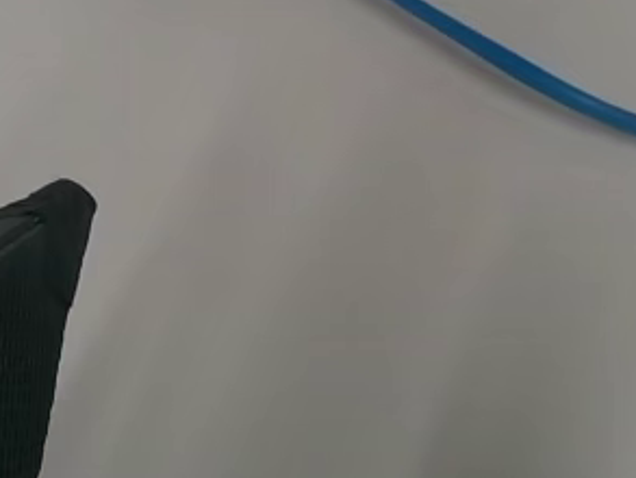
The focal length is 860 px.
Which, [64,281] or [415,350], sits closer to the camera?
[64,281]

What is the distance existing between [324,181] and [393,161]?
0.65 inches

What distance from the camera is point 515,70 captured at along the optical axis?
200 millimetres

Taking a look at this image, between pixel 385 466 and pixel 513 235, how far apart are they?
0.181 feet

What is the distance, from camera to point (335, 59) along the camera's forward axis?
0.681 ft

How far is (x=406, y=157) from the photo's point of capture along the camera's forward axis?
195 millimetres

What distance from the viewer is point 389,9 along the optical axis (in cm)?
21.4

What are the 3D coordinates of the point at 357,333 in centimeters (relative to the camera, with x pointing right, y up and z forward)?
(0.8, -1.9, 17.7)

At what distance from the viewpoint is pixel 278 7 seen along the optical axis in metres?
0.216

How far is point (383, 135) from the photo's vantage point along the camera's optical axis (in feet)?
0.650

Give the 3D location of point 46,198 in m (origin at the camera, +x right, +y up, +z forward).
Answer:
(-0.031, 0.005, 0.097)

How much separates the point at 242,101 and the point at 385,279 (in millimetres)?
57

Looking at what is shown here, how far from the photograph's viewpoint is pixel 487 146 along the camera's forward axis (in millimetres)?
195

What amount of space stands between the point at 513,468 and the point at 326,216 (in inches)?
2.54

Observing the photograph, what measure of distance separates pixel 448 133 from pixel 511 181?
19 millimetres

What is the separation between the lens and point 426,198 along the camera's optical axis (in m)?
0.190

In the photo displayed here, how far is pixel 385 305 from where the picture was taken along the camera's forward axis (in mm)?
180

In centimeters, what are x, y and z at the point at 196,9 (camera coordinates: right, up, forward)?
(-3.1, 5.9, 21.7)

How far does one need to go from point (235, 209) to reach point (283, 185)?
0.47 inches
